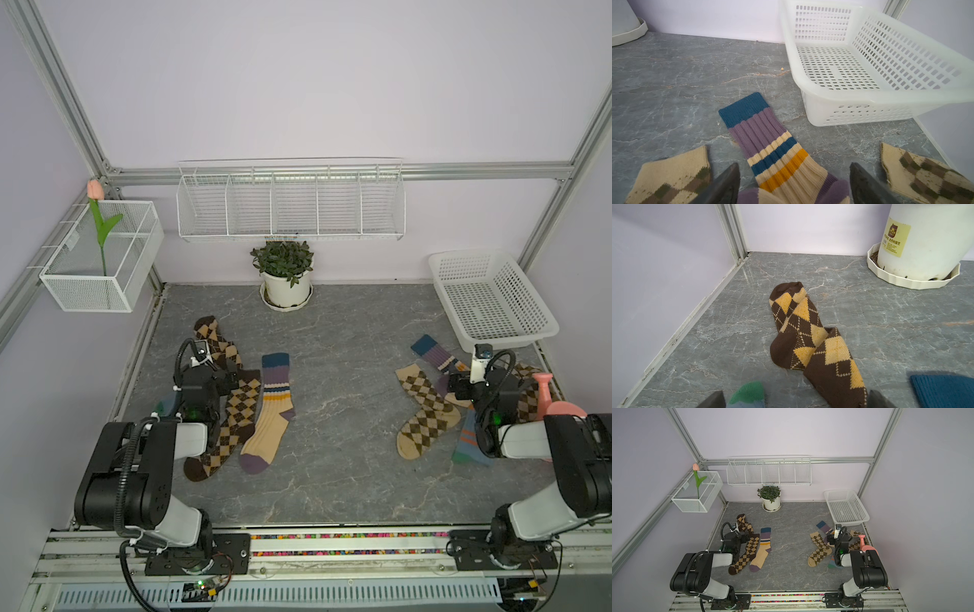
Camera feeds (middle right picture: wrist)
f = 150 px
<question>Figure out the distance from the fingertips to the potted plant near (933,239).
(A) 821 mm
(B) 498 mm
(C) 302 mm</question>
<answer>C</answer>
